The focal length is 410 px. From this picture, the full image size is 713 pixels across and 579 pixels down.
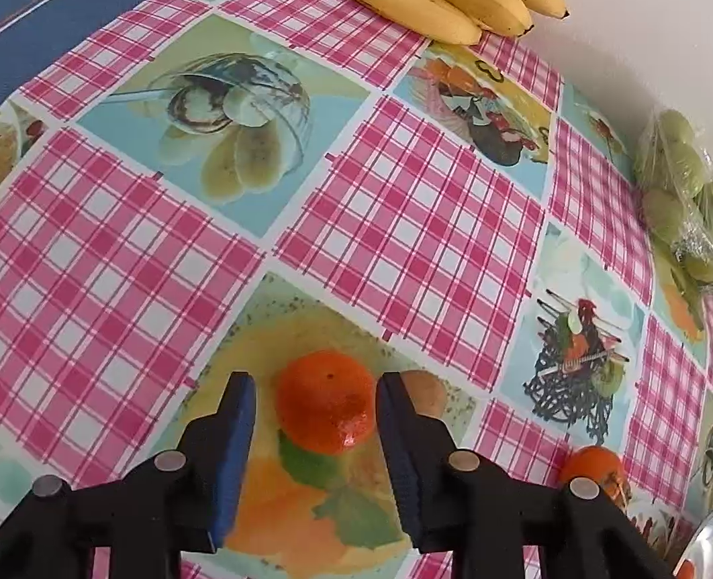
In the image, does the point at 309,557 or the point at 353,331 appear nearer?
the point at 309,557

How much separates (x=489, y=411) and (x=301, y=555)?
0.108 metres

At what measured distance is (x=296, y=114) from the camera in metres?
0.200

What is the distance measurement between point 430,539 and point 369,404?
0.239 feet

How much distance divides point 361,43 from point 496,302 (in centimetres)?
18.4

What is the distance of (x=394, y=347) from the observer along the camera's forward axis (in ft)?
0.587

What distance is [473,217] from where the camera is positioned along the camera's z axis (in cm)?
21.8

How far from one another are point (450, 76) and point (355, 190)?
0.137 meters

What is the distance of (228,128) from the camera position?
0.184m

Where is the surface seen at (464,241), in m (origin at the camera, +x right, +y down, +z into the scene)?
(0.057, -0.025, 0.210)

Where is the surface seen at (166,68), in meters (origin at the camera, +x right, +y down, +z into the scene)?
(-0.101, -0.120, 0.183)

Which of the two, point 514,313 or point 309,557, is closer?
point 309,557

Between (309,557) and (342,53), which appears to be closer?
(309,557)

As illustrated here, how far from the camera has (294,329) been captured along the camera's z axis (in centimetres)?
16.6

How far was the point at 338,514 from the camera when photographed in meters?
0.148

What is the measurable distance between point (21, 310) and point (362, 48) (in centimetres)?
24.4

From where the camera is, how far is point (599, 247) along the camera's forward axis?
0.833ft

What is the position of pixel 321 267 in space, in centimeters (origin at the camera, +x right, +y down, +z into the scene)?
(-1.5, -1.0, 17.8)

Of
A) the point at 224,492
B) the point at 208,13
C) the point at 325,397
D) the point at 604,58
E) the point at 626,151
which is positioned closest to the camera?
the point at 224,492

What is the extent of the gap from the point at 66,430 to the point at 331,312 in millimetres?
119

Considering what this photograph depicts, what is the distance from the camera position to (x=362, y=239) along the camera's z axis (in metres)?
0.190

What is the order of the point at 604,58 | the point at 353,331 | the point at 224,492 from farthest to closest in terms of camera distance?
1. the point at 604,58
2. the point at 353,331
3. the point at 224,492

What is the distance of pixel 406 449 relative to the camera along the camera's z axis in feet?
0.286
